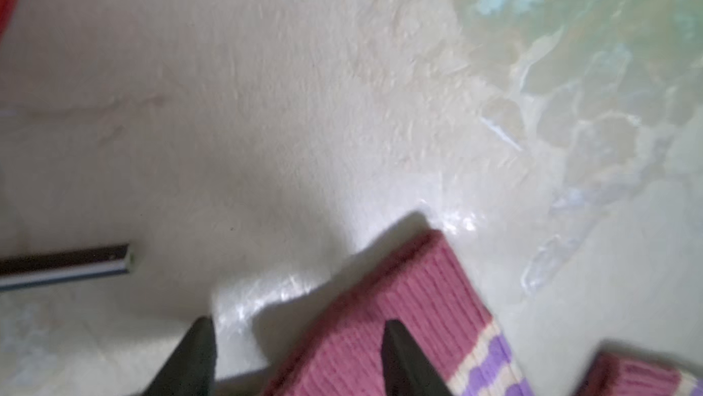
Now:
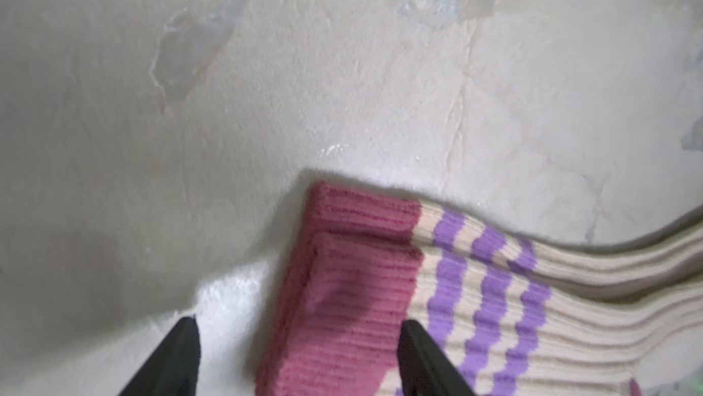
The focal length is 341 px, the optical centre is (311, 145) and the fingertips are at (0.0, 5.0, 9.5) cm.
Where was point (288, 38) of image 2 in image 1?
[612, 250]
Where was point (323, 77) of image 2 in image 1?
[627, 276]
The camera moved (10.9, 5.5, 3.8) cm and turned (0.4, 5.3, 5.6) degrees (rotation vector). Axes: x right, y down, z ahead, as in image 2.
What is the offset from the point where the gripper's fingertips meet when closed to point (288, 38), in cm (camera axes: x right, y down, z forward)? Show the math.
Same point in image 1: (612, 250)
Lens distortion: small
With the camera's turn undone = (612, 250) rotated by (-0.4, -5.3, -5.6) degrees = (568, 219)
Parallax in x = 568 − 288 = 280 px
Pixels from centre = 568 − 311 = 257 px
Depth = (focal length × move right − pixels from centre × move ahead) / parallax = (341 × 10.9 − 257 × 3.8) / 280 = (3716.9 − 976.6) / 280 = 2740.3 / 280 = 9.8 cm
Right of the camera ≈ -0.6 cm
Down from the camera ≈ -2.9 cm
From the fingertips = (right, down, depth) − fingertips = (-0.6, -2.9, 9.8) − (0.0, 5.0, 9.5) = (-0.6, -7.9, 0.3) cm
Between the fingers? no
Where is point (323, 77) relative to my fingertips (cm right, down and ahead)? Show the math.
Same point in image 1: (627, 276)
Lens distortion: small
With the camera's turn undone = (627, 276) rotated by (-0.4, -5.3, -5.6) degrees = (584, 241)
Parallax in x = 584 − 323 = 261 px
Pixels from centre = 584 − 311 = 273 px
Depth = (focal length × move right − pixels from centre × move ahead) / parallax = (341 × 10.9 − 273 × 3.8) / 261 = (3716.9 − 1037.4) / 261 = 2679.5 / 261 = 10.3 cm
Right of the camera ≈ 0.4 cm
Down from the camera ≈ -1.9 cm
From the fingertips = (right, down, depth) − fingertips = (0.4, -1.9, 10.3) − (0.0, 5.0, 9.5) = (0.4, -6.9, 0.8) cm
Between the fingers? no
